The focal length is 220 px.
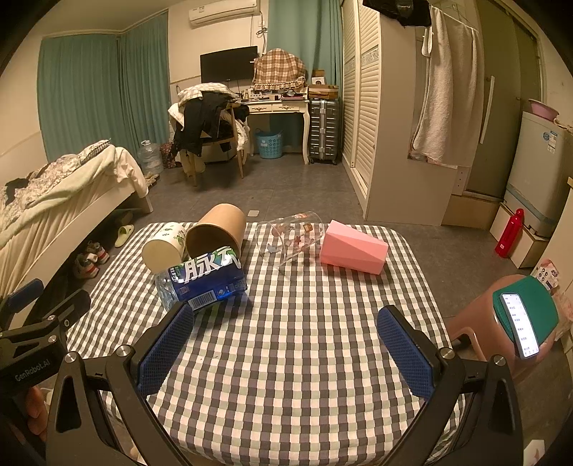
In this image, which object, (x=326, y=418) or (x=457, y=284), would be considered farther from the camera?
(x=457, y=284)

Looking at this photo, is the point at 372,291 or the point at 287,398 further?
the point at 372,291

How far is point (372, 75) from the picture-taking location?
1.159 metres

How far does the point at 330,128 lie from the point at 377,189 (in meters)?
1.182

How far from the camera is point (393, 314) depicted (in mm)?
92

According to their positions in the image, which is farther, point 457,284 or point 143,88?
point 143,88

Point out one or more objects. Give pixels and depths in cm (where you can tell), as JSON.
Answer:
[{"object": "checked table", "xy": [294, 358], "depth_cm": 22.6}, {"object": "pink faceted cup", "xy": [353, 248], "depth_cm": 30.8}, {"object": "clear glass", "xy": [292, 235]}, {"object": "phone", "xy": [519, 324]}, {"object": "white leaf-print paper cup", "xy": [167, 246], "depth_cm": 30.1}, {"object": "brown paper cup", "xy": [218, 228]}]

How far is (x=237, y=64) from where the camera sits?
197.0cm

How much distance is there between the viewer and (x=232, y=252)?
10.85 inches

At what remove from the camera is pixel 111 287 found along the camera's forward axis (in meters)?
0.298

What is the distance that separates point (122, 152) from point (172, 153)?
64.3 cm

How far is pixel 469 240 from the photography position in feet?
3.924

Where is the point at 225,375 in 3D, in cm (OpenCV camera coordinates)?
(-6.8, 14.9, 20.6)

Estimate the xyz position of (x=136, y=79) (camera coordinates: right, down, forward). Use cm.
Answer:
(-230.8, -247.3, 209.3)

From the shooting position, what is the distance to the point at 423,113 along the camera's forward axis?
89.6cm

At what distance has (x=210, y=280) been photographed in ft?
0.822

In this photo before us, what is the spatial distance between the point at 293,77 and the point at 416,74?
5.333 feet

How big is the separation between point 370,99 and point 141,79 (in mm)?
3247
